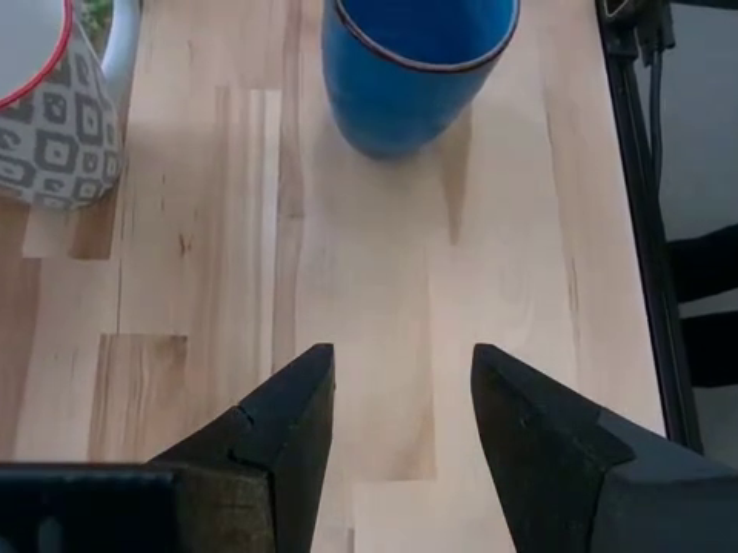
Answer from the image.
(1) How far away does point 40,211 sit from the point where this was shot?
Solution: Roughly 26.6 cm.
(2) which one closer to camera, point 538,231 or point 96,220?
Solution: Point 96,220.
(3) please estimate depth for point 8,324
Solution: Roughly 24.8 cm.
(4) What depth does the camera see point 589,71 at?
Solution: Roughly 35.5 cm.
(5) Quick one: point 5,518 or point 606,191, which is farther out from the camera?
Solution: Point 606,191.
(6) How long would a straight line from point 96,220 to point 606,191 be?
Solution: Roughly 31.3 cm.
